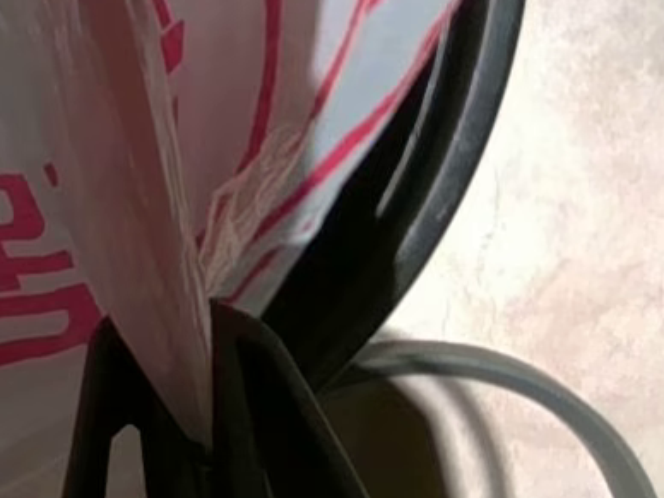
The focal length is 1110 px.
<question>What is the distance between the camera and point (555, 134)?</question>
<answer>20.6 inches</answer>
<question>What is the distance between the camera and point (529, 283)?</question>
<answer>20.9 inches</answer>
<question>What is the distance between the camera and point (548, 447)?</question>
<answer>21.6 inches</answer>
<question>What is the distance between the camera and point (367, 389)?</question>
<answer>20.8 inches</answer>
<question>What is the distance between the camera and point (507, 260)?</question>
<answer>20.8 inches</answer>
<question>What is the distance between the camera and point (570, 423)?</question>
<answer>21.5 inches</answer>
